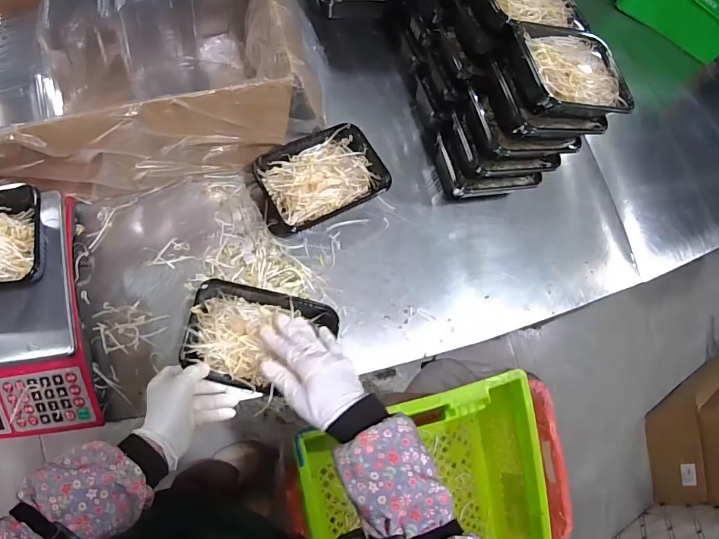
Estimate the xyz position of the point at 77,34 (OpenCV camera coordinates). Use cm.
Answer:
(-47.8, -42.3, 63.9)

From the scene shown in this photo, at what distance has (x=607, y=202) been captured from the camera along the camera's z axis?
886mm

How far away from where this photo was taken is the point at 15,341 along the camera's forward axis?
1.416ft

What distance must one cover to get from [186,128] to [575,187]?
28.82 inches

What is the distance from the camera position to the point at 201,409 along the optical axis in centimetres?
50.8

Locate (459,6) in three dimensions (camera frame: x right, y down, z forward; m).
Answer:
(0.166, -0.377, 0.601)

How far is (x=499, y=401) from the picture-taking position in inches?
33.02

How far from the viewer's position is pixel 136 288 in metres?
0.592

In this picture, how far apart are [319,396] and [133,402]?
0.273 metres

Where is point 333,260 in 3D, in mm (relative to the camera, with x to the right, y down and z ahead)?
(-38, -13, 675)

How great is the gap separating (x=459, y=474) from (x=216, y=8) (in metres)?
1.005

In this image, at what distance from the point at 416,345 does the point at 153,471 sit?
1.295 feet

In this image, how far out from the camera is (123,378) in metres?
0.554

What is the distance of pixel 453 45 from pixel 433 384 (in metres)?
0.690

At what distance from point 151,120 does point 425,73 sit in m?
0.474

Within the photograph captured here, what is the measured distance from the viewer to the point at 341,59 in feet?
2.695

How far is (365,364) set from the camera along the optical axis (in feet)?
2.103

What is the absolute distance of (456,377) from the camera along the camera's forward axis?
3.280 ft
